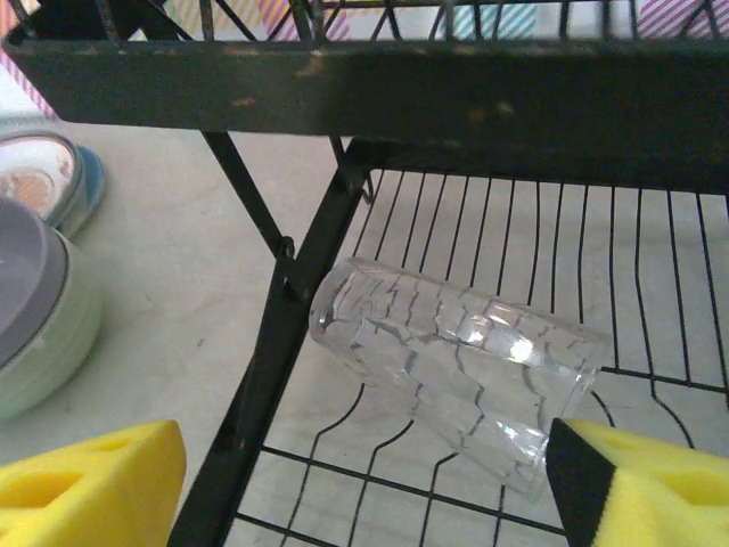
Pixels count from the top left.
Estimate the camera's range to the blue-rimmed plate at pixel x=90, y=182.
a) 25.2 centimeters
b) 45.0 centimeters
b)

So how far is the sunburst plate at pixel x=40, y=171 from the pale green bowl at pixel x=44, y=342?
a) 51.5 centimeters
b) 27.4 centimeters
b)

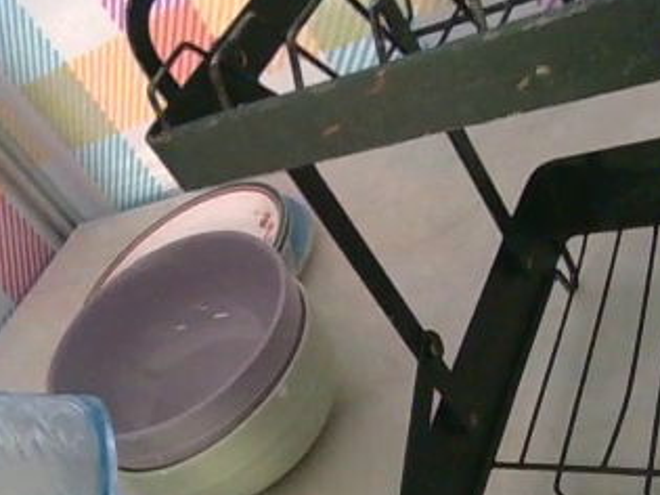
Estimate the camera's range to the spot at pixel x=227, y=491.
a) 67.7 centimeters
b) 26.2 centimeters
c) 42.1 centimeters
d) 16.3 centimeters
c)

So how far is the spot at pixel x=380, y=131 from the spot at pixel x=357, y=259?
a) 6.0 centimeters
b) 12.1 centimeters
b)

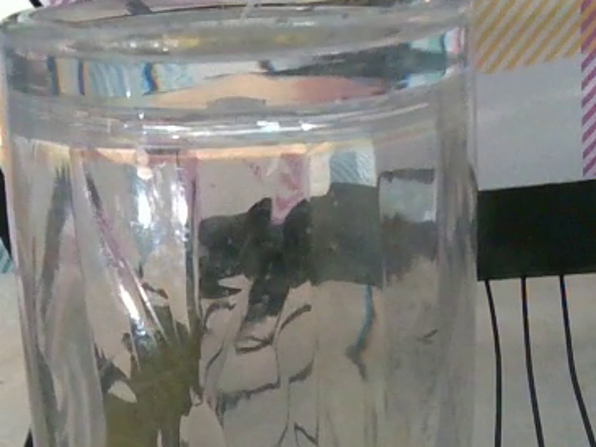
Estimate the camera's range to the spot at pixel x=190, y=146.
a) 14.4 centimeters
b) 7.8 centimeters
b)

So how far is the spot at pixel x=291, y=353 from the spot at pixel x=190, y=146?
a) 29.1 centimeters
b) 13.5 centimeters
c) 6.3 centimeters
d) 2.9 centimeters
d)

